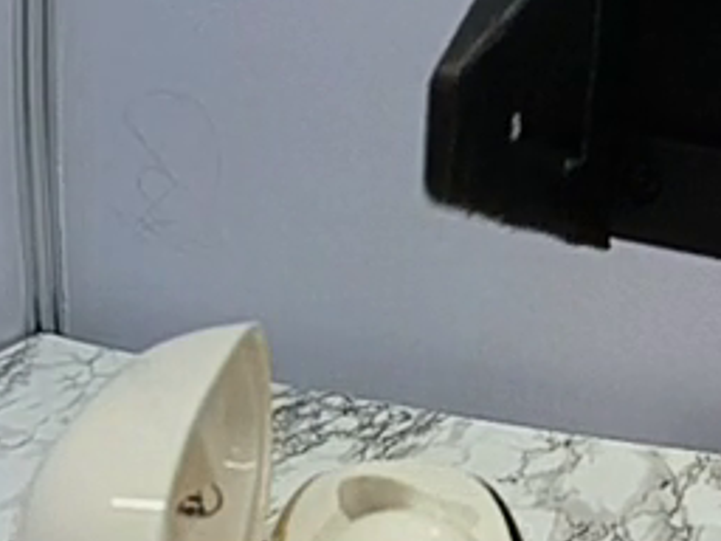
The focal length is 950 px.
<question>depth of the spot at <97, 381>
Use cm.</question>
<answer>83.1 centimeters, roughly.</answer>
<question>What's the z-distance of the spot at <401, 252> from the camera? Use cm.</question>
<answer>83.1 centimeters, roughly.</answer>
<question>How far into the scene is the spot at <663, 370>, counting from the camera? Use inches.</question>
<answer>Maybe 30.4 inches.</answer>
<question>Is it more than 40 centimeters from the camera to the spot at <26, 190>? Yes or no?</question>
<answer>yes</answer>
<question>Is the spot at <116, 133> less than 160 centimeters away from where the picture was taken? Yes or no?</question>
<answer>yes</answer>
